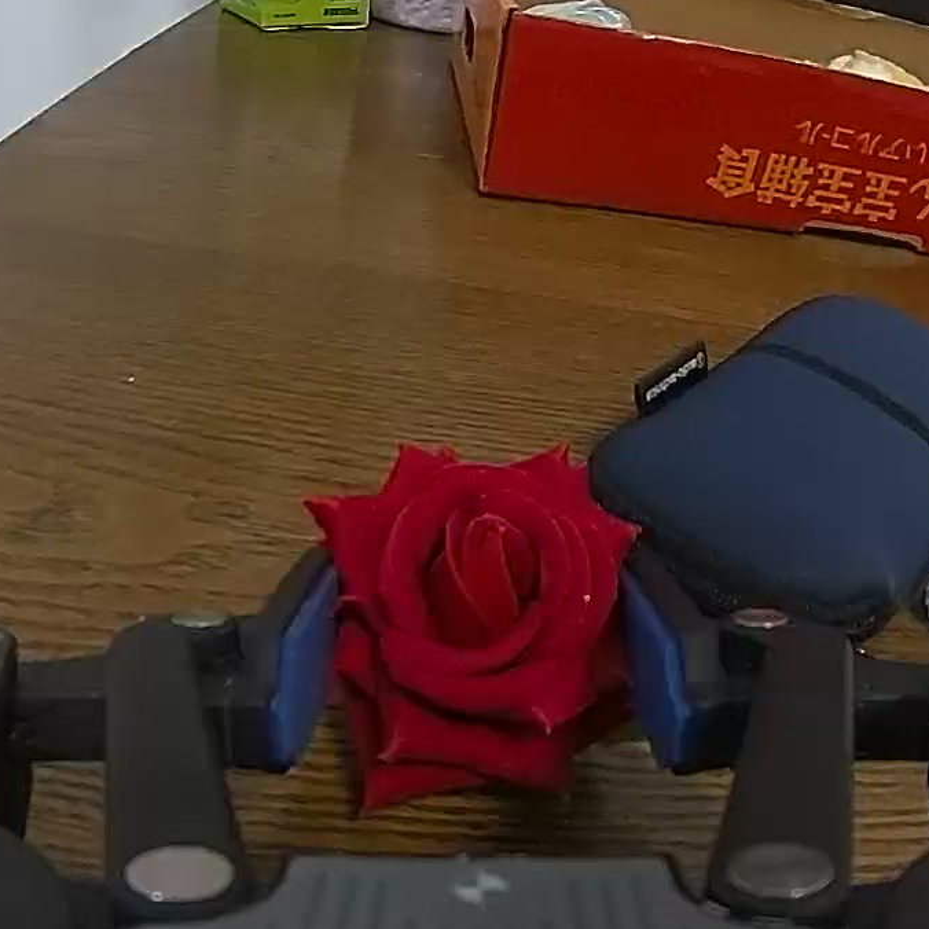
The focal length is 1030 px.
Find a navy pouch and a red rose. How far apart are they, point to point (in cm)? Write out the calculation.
Navy pouch: pixel (804, 476), depth ~ 20.0 cm
Red rose: pixel (476, 643), depth ~ 13.1 cm
Difference in the image plane ~ 6.7 cm
Depth difference = 20.0 - 13.1 = 6.9 cm
Distance = sqrt(difference in the image plane**2 + depth difference**2) = sqrt(6.7**2 + 6.9**2) = 9.6 cm
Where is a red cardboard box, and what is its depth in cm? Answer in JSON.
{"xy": [712, 110], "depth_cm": 36.7}
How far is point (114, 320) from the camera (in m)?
0.265
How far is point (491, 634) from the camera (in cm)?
13.1
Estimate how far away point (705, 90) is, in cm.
36.3
